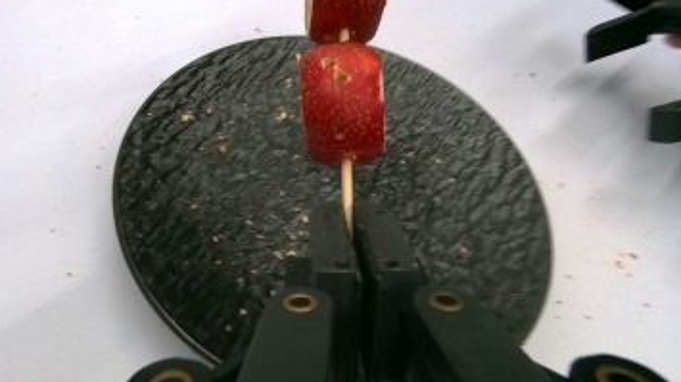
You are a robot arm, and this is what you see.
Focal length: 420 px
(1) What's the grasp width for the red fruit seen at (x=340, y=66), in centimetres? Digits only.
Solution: 1.8
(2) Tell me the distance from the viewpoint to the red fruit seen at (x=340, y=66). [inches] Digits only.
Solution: 3.7
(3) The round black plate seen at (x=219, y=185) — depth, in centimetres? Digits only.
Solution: 19.6
